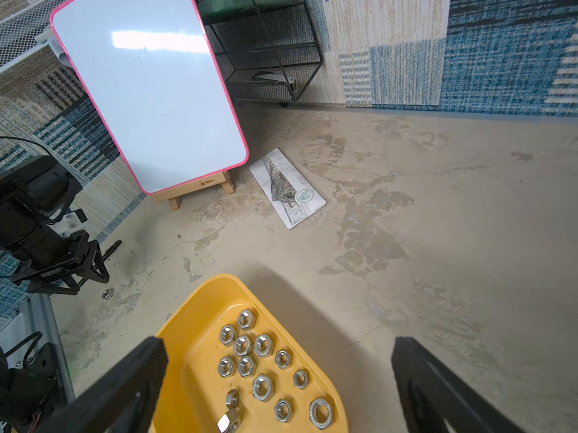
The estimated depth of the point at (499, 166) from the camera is 14.0 inches.
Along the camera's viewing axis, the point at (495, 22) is 14.1 inches out.
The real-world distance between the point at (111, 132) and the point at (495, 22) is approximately 27.4 inches.
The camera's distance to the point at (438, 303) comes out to 11.3 inches.
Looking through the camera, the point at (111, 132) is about 19.7 inches away.
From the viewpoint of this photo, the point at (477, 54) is 15.5 inches away.
